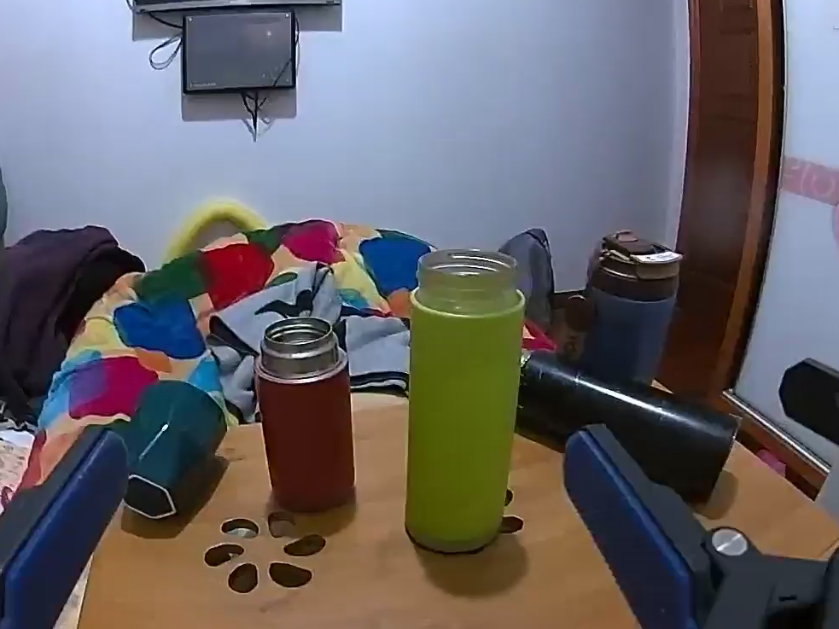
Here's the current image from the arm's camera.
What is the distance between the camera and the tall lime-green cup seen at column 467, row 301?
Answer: About 25.4 centimeters
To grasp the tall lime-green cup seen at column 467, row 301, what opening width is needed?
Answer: About 5.9 centimeters
